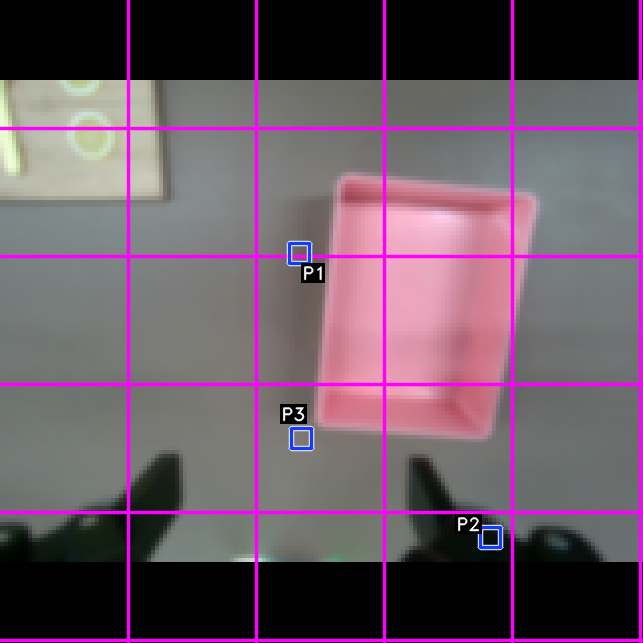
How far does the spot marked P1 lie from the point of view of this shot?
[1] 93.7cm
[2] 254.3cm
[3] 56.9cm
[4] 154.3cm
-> 3
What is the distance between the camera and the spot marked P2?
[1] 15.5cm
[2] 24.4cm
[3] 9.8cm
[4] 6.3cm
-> 3
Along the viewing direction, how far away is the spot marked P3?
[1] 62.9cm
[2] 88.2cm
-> 1
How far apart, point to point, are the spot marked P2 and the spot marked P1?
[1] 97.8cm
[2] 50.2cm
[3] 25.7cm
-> 2
